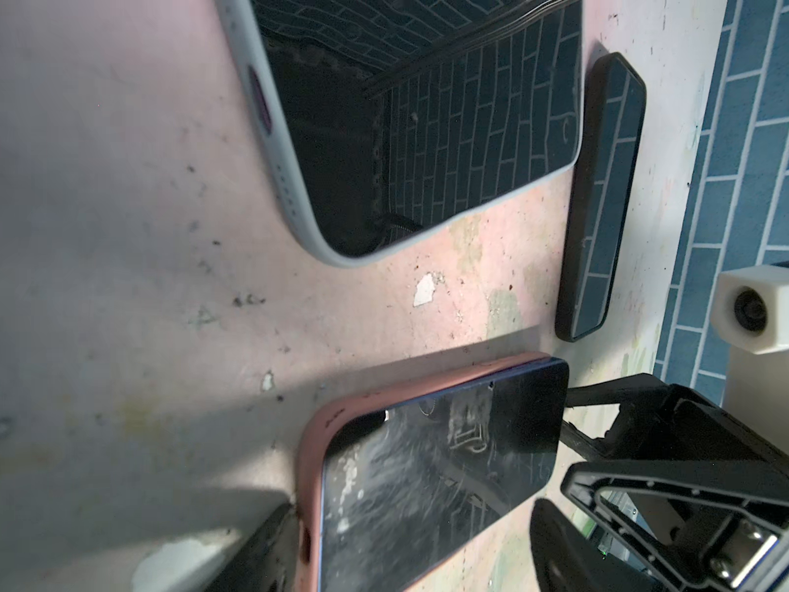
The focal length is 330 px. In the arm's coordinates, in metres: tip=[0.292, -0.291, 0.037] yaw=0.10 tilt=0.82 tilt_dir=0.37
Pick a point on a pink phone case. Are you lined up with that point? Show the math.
Pink phone case: at (310, 462)
Spot straight below the gripper: (379, 492)
Offset right in the picture ≈ -0.018 m
Offset up in the picture ≈ 0.016 m
Picture right, in the arm's axes = (cos(yaw), sin(yaw)) = (cos(0.10), sin(0.10)) = (0.995, 0.100)
Picture up, in the arm's axes = (-sin(yaw), cos(yaw)) = (-0.100, 0.995)
Move = offset right · picture right + offset up · picture up = -0.018 · (0.995, 0.100) + 0.016 · (-0.100, 0.995) = (-0.020, 0.014) m
New position = tip + move = (0.292, -0.291) + (-0.020, 0.014) = (0.272, -0.277) m
Distance to move = √((-0.020)² + 0.014²) = 0.024 m
Lined up (within 0.02 m)? 0.024 ≥ 0.02, so no
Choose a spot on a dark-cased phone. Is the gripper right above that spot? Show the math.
Dark-cased phone: at (604, 205)
Spot straight below the gripper: (379, 492)
Offset right in the picture ≈ 0.178 m
Offset up in the picture ≈ 0.084 m
Picture right, in the arm's axes = (cos(yaw), sin(yaw)) = (cos(0.10), sin(0.10)) = (0.995, 0.100)
Picture up, in the arm's axes = (-sin(yaw), cos(yaw)) = (-0.100, 0.995)
Move = offset right · picture right + offset up · picture up = 0.178 · (0.995, 0.100) + 0.084 · (-0.100, 0.995) = (0.169, 0.101) m
New position = tip + move = (0.292, -0.291) + (0.169, 0.101) = (0.461, -0.190) m
Distance to move = √(0.169² + 0.101²) = 0.197 m
Lined up (within 0.02 m)? 0.197 ≥ 0.02, so no
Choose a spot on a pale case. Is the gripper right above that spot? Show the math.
Pale case: at (414, 129)
Spot straight below the gripper: (379, 492)
Offset right in the picture ≈ 0.018 m
Offset up in the picture ≈ 0.097 m
Picture right, in the arm's axes = (cos(yaw), sin(yaw)) = (cos(0.10), sin(0.10)) = (0.995, 0.100)
Picture up, in the arm's axes = (-sin(yaw), cos(yaw)) = (-0.100, 0.995)
Move = offset right · picture right + offset up · picture up = 0.018 · (0.995, 0.100) + 0.097 · (-0.100, 0.995) = (0.008, 0.098) m
New position = tip + move = (0.292, -0.291) + (0.008, 0.098) = (0.300, -0.193) m
Distance to move = √(0.008² + 0.098²) = 0.098 m
Lined up (within 0.02 m)? 0.098 ≥ 0.02, so no
